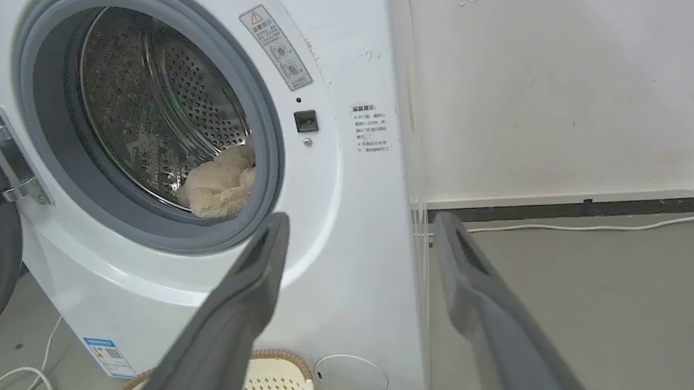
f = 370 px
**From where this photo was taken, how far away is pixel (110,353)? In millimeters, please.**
about 648 millimeters

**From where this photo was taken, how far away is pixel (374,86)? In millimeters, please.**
about 325 millimeters

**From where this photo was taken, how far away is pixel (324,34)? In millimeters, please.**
about 313 millimeters

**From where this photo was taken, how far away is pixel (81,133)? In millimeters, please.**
about 515 millimeters

